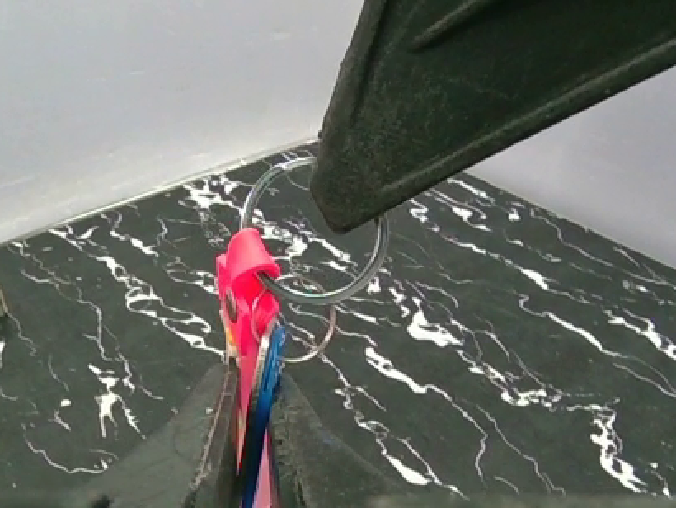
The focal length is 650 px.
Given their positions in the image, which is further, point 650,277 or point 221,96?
point 221,96

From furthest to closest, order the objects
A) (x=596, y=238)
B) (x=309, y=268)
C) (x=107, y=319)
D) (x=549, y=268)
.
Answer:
(x=596, y=238), (x=549, y=268), (x=309, y=268), (x=107, y=319)

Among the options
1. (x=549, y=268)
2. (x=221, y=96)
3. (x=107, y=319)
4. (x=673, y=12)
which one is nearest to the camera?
(x=673, y=12)

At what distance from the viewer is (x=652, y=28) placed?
111mm

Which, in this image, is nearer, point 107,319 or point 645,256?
point 107,319

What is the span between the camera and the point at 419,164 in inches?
4.88

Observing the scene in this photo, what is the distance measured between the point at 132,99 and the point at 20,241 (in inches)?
6.55

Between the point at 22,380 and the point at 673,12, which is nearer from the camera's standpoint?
the point at 673,12

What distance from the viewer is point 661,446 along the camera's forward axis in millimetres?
408

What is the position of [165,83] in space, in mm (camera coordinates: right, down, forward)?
(-162, -159, 605)

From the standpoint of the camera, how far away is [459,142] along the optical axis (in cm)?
12.2

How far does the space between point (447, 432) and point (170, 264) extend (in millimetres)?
253

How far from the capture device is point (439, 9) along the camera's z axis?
0.12m

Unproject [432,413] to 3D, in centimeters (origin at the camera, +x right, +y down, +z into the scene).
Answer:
(5.9, 10.0, 40.9)

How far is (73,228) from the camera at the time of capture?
1.783 feet

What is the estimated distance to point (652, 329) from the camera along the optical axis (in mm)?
508

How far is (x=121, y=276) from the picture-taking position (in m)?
0.49

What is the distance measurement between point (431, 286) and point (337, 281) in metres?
0.07

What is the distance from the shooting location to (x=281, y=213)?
600 millimetres

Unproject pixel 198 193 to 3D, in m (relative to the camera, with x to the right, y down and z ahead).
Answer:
(-0.134, -0.057, 0.616)

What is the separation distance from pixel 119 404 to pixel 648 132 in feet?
1.69

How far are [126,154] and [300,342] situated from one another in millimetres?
279

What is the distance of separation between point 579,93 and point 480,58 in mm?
17
